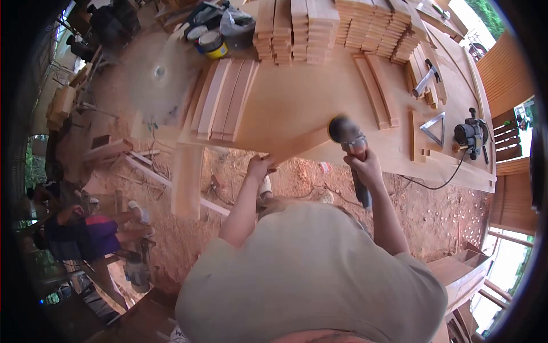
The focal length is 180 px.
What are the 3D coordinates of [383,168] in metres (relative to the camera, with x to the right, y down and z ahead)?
(0.447, 0.002, 0.616)

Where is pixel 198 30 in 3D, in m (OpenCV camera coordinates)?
(-0.360, -0.648, 0.581)

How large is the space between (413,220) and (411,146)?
1.157 metres

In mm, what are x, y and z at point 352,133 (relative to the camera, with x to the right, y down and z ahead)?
(221, -97, 456)

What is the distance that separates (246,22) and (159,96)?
1.602 feet

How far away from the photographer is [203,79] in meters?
0.686

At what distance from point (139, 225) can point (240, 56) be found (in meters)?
1.847

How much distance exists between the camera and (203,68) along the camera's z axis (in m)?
0.684

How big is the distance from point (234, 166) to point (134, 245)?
1413mm

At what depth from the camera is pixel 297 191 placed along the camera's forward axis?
1368mm

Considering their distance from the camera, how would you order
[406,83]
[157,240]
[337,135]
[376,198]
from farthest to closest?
[157,240], [406,83], [337,135], [376,198]

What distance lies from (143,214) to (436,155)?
2330mm

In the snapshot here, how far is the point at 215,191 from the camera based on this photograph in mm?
1426

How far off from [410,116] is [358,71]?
0.298m

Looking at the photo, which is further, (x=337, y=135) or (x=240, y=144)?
(x=240, y=144)

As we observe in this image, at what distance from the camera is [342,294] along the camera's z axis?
17.1cm

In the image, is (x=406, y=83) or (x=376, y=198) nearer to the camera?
(x=376, y=198)

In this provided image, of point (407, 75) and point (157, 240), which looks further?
point (157, 240)

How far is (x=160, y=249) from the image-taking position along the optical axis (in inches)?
53.34

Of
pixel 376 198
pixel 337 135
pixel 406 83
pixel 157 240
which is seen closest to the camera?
pixel 376 198

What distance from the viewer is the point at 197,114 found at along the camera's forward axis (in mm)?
618

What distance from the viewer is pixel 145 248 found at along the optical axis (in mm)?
1277

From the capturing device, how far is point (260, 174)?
55.8 centimetres
